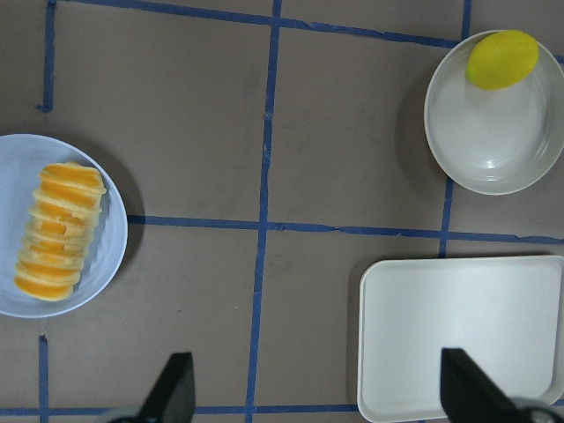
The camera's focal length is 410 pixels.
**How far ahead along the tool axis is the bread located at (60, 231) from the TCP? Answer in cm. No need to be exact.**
around 26 centimeters

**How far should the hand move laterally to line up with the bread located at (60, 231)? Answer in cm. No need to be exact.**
24 centimeters left

